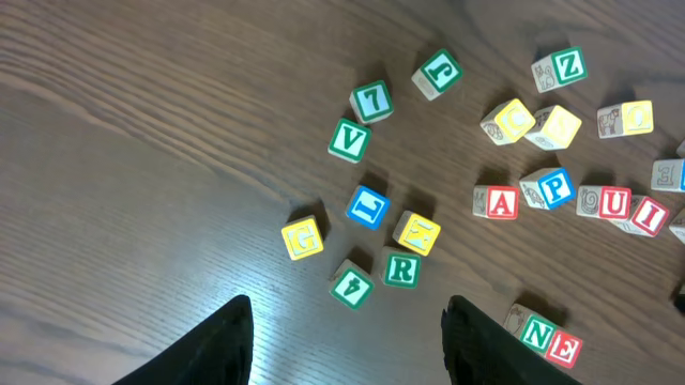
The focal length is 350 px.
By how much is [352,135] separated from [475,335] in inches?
9.68

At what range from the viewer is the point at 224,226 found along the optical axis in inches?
12.99

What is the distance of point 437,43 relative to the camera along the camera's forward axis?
33.6 cm

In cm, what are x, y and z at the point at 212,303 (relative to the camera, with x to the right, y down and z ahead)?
(-12.7, 10.6, 33.2)

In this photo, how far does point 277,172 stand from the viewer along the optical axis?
33.1cm

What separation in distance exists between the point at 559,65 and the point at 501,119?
0.074 m

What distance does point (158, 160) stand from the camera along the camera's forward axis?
32.3 cm

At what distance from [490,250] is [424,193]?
9.0 cm

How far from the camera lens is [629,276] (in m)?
0.359

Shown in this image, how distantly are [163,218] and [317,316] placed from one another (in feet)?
0.570

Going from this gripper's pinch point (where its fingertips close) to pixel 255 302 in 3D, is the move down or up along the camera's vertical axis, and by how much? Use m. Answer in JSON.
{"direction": "down", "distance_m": 0.072}

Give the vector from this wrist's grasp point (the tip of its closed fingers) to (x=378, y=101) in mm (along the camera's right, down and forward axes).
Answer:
(30, -114, 209)

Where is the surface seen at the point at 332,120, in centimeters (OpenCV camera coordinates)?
(-1.2, -6.9, 33.2)

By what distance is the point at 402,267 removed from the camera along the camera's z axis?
31.2 cm

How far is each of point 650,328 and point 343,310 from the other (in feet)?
1.066

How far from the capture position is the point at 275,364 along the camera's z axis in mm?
339

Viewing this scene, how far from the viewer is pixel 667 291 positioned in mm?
362

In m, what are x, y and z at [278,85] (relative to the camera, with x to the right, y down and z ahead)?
(-0.062, -0.102, 0.328)

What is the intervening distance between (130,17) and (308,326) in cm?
33.5

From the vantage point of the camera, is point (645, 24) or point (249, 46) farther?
point (645, 24)

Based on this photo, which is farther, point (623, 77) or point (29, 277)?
point (623, 77)

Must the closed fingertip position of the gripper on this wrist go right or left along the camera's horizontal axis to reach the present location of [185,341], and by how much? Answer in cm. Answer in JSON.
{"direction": "left", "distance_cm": 3.0}

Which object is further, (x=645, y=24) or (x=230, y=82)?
(x=645, y=24)

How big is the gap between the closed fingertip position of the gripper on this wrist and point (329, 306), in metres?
0.257

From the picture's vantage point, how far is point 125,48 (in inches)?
12.50
